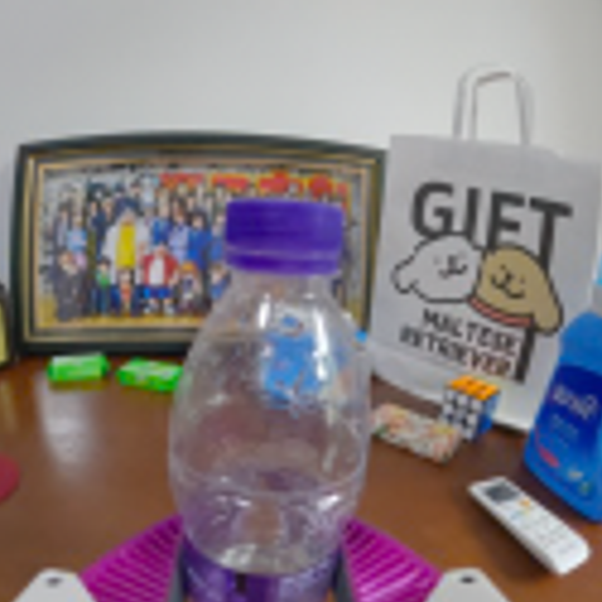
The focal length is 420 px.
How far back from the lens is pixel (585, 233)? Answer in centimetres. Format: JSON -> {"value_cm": 38.3}
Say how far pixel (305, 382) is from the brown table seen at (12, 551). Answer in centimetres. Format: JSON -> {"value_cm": 28.5}
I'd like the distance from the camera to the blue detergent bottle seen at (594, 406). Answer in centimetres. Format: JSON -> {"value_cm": 30.6}
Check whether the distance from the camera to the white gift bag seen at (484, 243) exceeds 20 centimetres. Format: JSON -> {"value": true}
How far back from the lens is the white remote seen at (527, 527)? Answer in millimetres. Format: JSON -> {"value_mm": 260}
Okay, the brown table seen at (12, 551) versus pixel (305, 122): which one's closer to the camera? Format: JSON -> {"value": "brown table seen at (12, 551)"}
